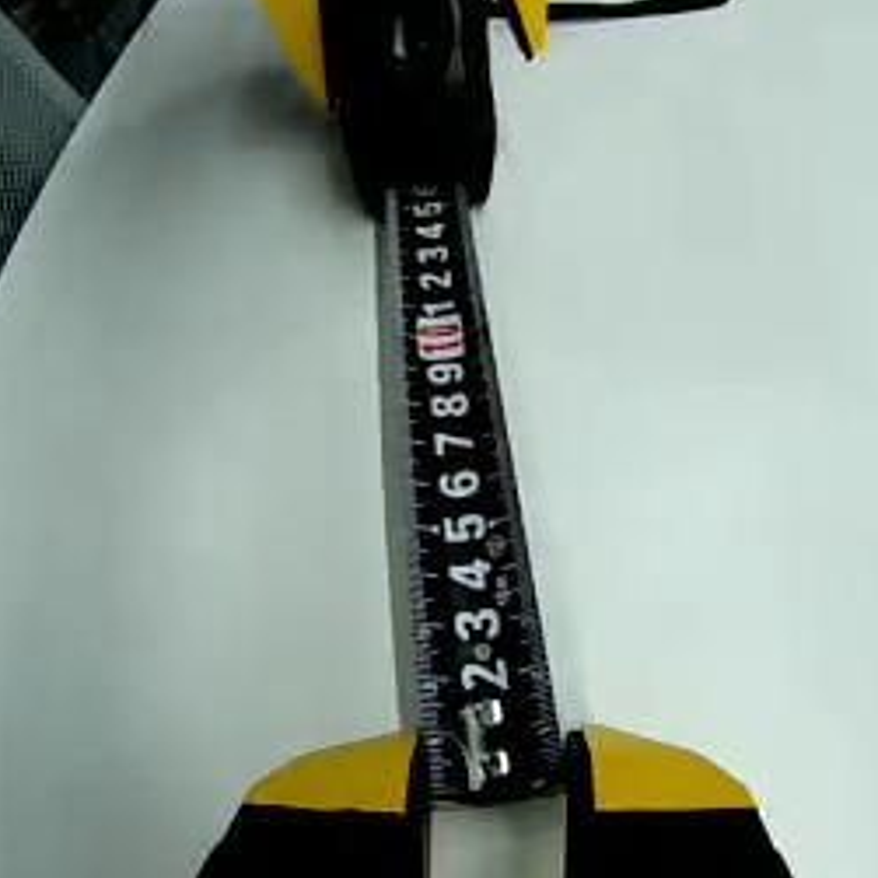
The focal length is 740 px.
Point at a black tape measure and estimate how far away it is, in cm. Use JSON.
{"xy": [487, 722], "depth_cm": 11.6}
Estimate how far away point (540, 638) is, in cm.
12.8
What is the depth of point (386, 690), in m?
0.13
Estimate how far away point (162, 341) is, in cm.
19.3
